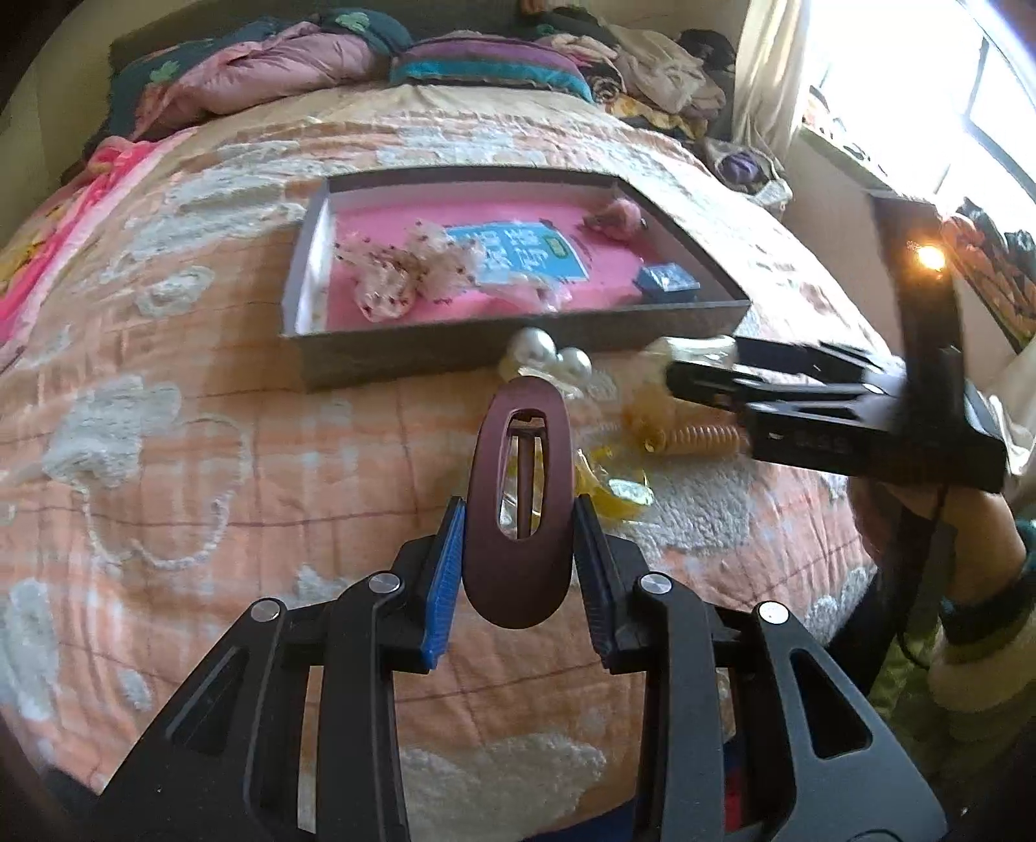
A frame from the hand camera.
**narrower than 6.8 centimetres, the brown clip?
[A] Yes [B] No**
[A]

**So which is further, the brown clip or the small blue box?
[A] the small blue box [B] the brown clip**
[A]

**From the small blue box at <664, 285>, how far is the brown clip at <516, 580>?
[A] 23 centimetres [B] 11 centimetres**
[A]

